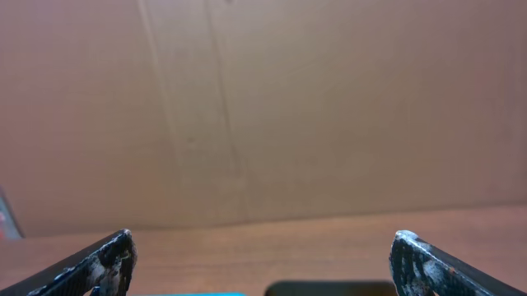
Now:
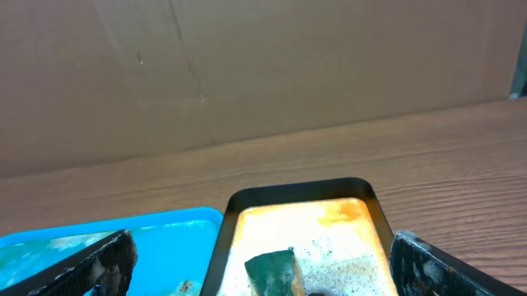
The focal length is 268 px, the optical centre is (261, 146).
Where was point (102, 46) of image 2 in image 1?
[161, 129]
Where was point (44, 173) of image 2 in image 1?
[87, 235]
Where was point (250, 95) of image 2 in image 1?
[286, 180]
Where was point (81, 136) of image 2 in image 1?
[126, 204]
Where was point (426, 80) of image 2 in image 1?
[460, 177]
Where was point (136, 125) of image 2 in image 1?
[177, 198]
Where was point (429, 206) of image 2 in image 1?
out of view
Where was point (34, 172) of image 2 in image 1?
[78, 233]
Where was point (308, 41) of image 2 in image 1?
[342, 135]
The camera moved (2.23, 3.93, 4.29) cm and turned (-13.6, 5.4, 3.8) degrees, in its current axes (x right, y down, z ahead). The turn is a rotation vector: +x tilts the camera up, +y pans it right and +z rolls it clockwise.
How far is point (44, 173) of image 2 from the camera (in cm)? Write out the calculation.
Match in image 1: (87, 235)
Lens distortion: small
Corrected for the turn = (87, 235) rotated by (13.6, -5.4, -3.8) degrees = (64, 184)
Disparity in x = 64 - 44 = 20 px
Pixels from centre = 64 - 261 = -197 px
Depth = (focal length * move right - pixels from centre * move ahead) / disparity = (268 * 2.23 - (-197) * 4.29) / 20 = (597.64 - (-845.13)) / 20 = 1442.77 / 20 = 72.1 cm
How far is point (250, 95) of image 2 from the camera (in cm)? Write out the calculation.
Match in image 1: (286, 180)
Lens distortion: small
Corrected for the turn = (286, 180) rotated by (13.6, -5.4, -3.8) degrees = (261, 115)
Disparity in y = 115 - 95 = 20 px
Pixels from centre = 115 - 146 = -31 px
Depth = (focal length * move down - pixels from centre * move ahead) / disparity = (268 * 3.93 - (-31) * 4.29) / 20 = (1053.24 - (-132.99)) / 20 = 1186.23 / 20 = 59.3 cm
